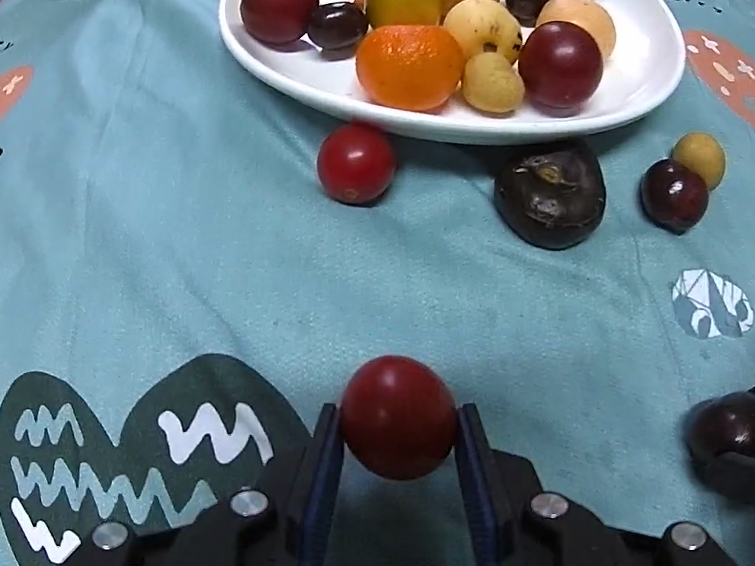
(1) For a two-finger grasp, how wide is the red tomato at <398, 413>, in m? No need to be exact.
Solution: 0.03 metres
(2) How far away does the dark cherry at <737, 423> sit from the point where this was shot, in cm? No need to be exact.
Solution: 12 centimetres
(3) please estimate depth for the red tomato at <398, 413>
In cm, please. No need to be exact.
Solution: 11 centimetres
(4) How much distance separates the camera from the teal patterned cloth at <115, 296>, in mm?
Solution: 161 millimetres
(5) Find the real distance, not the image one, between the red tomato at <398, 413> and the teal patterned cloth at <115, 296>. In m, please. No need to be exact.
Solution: 0.13 metres
